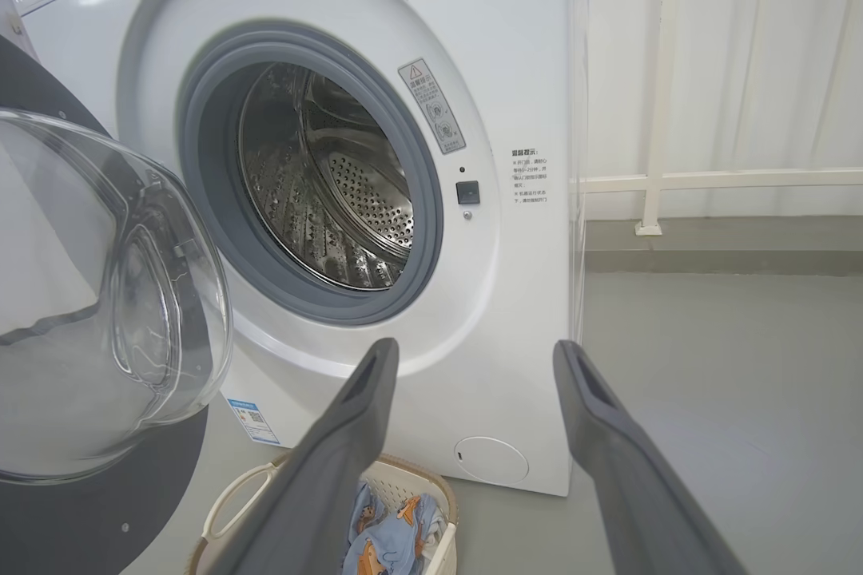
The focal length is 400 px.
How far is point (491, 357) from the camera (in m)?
0.44
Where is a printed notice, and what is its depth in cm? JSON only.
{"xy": [416, 74], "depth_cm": 32.9}
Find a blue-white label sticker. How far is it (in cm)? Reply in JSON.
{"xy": [245, 410], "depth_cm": 65.7}
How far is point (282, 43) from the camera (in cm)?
34.4
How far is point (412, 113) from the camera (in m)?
0.35
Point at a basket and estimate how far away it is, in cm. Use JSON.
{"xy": [398, 480], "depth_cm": 50.0}
